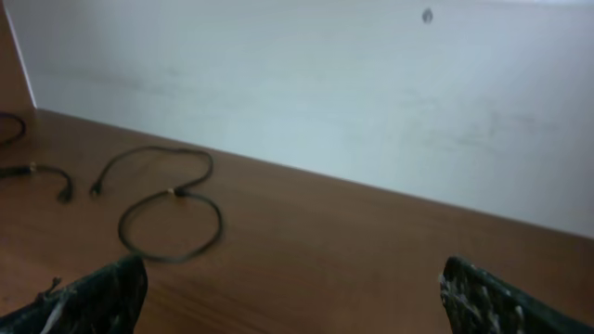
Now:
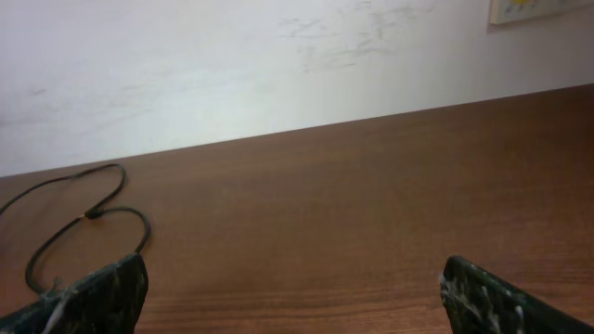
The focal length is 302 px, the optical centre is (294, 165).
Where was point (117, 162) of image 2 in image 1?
[208, 152]
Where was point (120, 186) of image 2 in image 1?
[205, 176]
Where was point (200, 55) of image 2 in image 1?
[316, 91]
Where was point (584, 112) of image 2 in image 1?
out of view
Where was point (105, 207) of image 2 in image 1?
[190, 190]
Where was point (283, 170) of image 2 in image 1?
[352, 223]
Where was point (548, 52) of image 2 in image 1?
out of view
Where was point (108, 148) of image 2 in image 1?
[205, 137]
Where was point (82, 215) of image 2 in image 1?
[170, 190]
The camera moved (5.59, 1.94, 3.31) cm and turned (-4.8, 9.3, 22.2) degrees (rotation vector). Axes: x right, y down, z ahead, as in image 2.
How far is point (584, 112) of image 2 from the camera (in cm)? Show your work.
In image 1: out of view, so can't triangulate
Depth by eye ≈ 49.0 cm
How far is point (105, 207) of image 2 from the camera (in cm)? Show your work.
In image 1: (190, 190)
Lens distortion: small
Without the rotation = (190, 190) rotated by (4.8, -9.3, -22.2) degrees = (148, 215)
Parallax in x = 148 - 105 = 43 px
Pixels from centre = 148 - 294 = -146 px
Depth = (focal length · move right - pixels from centre · move ahead) / parallax = (302 · 5.59 - (-146) · 3.31) / 43 = (1688.18 - (-483.26)) / 43 = 2171.44 / 43 = 50.5 cm
